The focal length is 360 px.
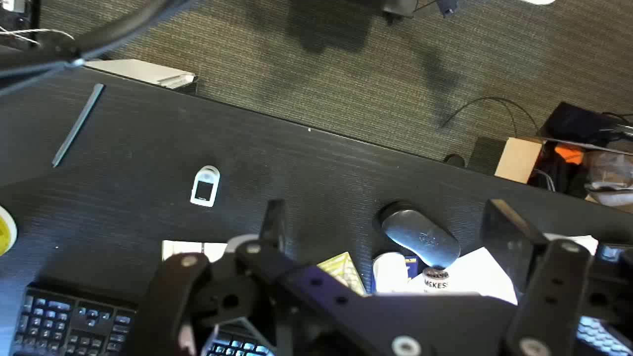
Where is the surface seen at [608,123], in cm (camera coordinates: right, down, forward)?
(98.8, -19.0, 123.7)

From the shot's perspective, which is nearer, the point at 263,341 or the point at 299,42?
the point at 263,341

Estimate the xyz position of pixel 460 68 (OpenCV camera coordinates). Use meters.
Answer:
(0.527, -0.412, 1.349)

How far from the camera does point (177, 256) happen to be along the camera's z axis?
107 mm

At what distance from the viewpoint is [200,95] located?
128.5cm

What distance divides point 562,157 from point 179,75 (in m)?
1.34

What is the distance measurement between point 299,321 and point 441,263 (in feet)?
2.09

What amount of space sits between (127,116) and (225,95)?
75.2 centimetres

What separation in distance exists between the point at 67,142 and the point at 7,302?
0.32 metres

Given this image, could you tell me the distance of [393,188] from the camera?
2.158 feet

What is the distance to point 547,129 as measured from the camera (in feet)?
4.62

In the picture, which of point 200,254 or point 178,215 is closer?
point 200,254

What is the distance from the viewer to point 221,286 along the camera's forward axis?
11.1cm

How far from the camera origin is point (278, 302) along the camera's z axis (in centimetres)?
9.5

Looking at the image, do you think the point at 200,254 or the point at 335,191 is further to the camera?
the point at 335,191

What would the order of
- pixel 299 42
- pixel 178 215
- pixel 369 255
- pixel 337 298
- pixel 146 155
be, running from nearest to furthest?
pixel 337 298 < pixel 146 155 < pixel 178 215 < pixel 369 255 < pixel 299 42

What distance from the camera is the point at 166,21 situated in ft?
3.94

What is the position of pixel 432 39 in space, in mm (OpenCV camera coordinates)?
(410, -503, 1304)

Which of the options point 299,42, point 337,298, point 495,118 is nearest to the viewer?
point 337,298

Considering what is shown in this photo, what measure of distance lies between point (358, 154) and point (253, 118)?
0.19 meters

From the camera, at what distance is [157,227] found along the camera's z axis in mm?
631

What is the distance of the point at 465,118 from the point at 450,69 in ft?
0.67

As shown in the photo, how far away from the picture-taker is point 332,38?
1266 millimetres
